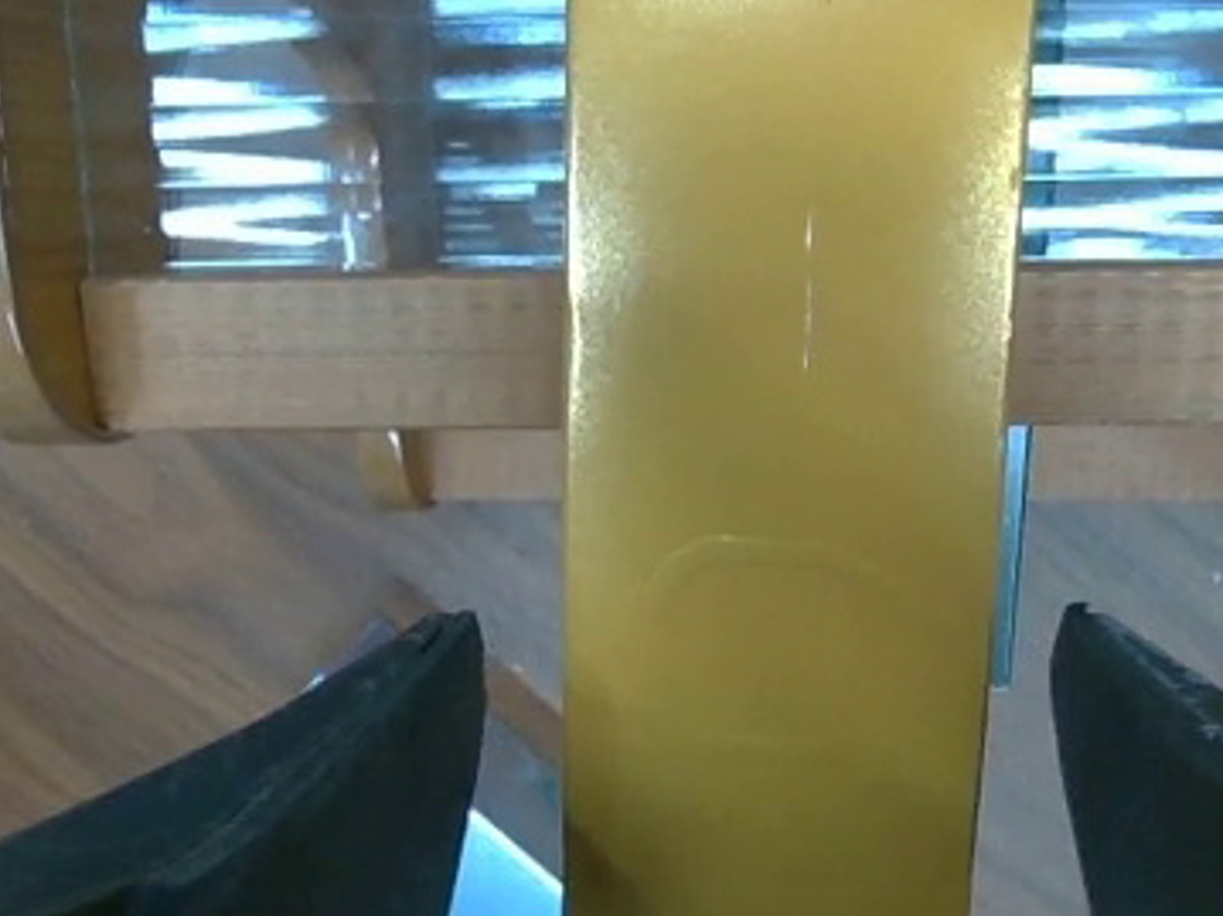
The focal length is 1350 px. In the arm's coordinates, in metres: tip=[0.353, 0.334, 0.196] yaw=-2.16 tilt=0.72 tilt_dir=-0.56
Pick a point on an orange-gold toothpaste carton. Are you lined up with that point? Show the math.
Orange-gold toothpaste carton: at (802, 417)
Going straight down, the gripper lands at: (764, 631)
Gap right in the picture ≈ 0.005 m
Gap up in the picture ≈ 0.027 m
Picture right, in the arm's axes = (cos(yaw), sin(yaw)) = (cos(-2.16), sin(-2.16)) = (-0.556, -0.831)
Picture up, in the arm's axes = (-sin(yaw), cos(yaw)) = (0.831, -0.556)
Move = gap right × picture right + gap up × picture up = 0.005 × (-0.556, -0.831) + 0.027 × (0.831, -0.556) = (0.020, -0.019) m
Target = tip + move = (0.353, 0.334) + (0.020, -0.019) = (0.373, 0.315) m
Distance to move = √(0.020² + (-0.019)²) = 0.028 m
Lined up (within 0.02 m)? 0.028 ≥ 0.02, so no
